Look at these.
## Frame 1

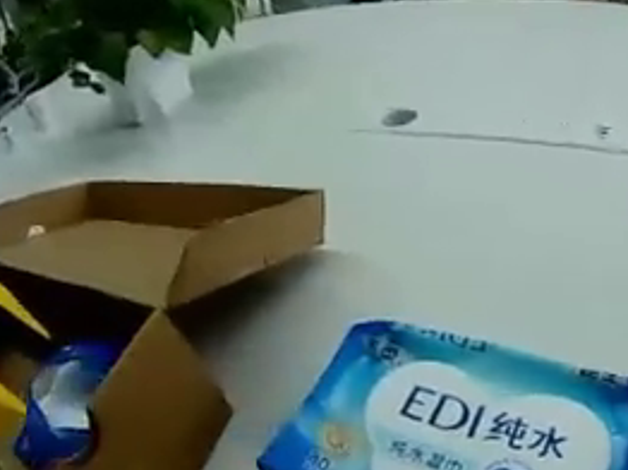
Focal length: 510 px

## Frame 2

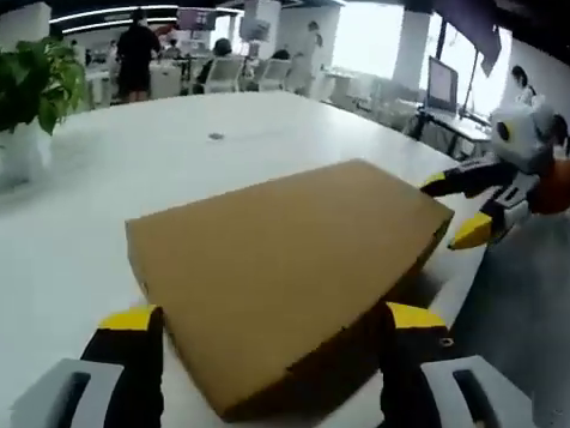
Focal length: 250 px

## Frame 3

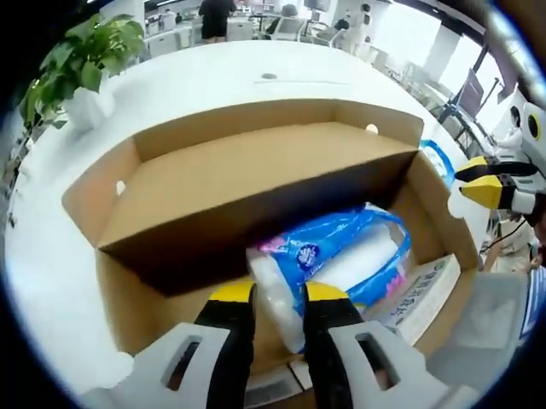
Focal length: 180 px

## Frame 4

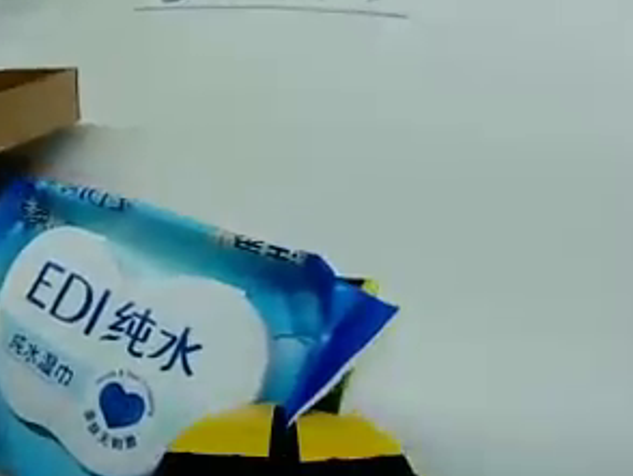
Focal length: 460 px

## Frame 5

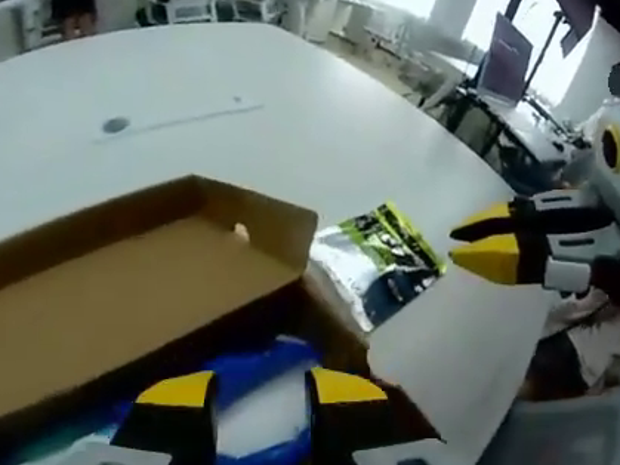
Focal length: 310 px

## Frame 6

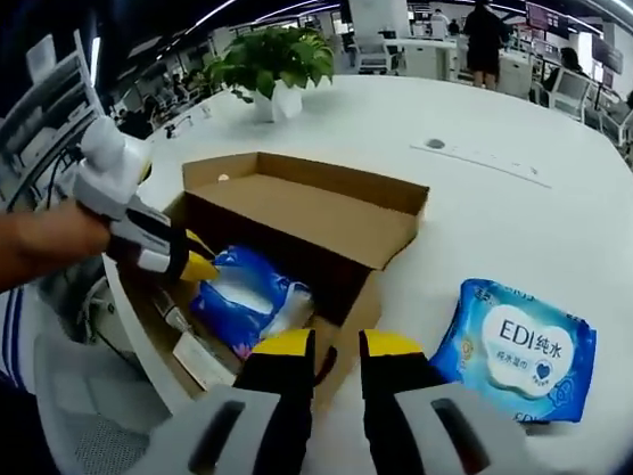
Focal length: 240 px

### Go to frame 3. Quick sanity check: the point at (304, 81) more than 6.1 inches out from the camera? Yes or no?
Yes.

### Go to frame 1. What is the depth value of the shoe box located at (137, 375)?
About 8.9 inches.

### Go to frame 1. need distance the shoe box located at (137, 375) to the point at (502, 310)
About 8.2 inches.

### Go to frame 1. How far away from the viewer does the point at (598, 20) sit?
About 27.5 inches.

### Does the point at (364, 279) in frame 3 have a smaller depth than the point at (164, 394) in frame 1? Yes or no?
Yes.

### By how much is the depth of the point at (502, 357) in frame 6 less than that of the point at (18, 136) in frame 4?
3.9 inches.

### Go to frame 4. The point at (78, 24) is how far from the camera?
About 16.4 inches.

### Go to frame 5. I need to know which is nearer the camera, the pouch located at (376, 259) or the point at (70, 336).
The point at (70, 336).

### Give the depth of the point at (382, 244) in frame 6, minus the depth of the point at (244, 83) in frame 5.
-13.7 inches.

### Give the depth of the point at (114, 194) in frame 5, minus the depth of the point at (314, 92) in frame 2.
-141.1 inches.

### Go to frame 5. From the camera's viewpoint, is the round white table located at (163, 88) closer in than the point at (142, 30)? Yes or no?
Yes.

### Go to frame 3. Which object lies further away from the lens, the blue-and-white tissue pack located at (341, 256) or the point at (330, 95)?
The point at (330, 95).

